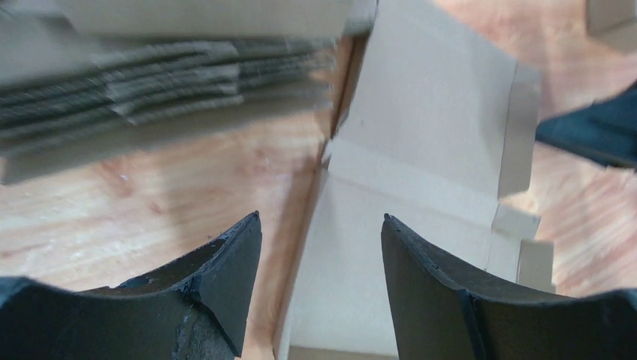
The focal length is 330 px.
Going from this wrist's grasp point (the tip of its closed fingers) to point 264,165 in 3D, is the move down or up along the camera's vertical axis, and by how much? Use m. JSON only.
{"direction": "up", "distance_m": 0.030}

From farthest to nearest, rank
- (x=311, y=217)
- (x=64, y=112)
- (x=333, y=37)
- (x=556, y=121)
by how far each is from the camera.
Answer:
(x=556, y=121) > (x=311, y=217) > (x=333, y=37) > (x=64, y=112)

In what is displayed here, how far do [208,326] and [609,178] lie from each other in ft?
1.75

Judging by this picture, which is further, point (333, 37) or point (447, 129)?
point (447, 129)

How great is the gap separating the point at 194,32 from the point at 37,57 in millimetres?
61

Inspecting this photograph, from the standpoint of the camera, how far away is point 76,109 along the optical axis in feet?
0.46

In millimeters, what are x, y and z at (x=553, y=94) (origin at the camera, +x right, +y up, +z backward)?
(273, 105, -383)

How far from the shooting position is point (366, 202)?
271mm

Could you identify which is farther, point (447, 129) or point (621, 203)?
point (621, 203)

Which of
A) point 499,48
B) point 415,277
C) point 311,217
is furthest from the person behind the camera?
point 499,48

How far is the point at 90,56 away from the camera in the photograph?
0.439 ft

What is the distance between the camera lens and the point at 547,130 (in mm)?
272

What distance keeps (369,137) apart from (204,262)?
204 mm

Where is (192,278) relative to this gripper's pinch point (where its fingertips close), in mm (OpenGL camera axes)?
(-30, -5, 73)

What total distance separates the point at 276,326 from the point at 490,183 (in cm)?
24.8

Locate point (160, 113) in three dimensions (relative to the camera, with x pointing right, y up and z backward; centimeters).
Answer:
(-7.9, 3.3, -15.5)

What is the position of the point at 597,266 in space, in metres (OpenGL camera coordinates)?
(0.344, -0.105, -0.404)

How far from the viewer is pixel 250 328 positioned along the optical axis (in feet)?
0.74

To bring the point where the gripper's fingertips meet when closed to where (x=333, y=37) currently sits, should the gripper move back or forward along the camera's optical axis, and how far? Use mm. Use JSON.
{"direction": "forward", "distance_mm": 23}

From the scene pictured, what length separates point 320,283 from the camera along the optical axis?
250 millimetres

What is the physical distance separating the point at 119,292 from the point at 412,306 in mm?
77

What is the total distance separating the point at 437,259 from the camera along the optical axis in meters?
0.09

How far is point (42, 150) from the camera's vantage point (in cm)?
14.2

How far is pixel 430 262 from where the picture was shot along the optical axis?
0.09m

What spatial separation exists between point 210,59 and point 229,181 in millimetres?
95

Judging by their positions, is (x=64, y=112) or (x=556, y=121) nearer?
(x=64, y=112)

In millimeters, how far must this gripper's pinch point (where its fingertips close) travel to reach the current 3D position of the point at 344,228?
114
